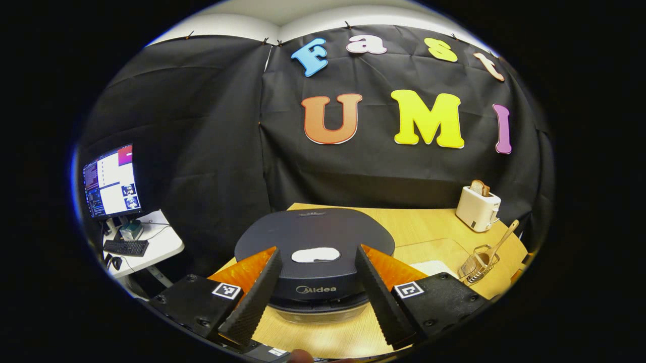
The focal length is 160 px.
In this image, the depth of the dark rice cooker at (313, 237) is roughly 20.9 centimetres.
The range from the camera to pixel (409, 185) is 65.4 centimetres.
Along the camera's viewing axis, pixel (341, 188) is 78.1 centimetres out.
The camera sees pixel (424, 207) at a depth of 67.2 centimetres.
Looking at pixel (329, 275) and pixel (221, 145), the camera sits closer to pixel (329, 275).
The z-distance from the camera to pixel (448, 184) is 56.3 centimetres.
In camera coordinates, pixel (378, 75) has a depth of 56.5 centimetres.
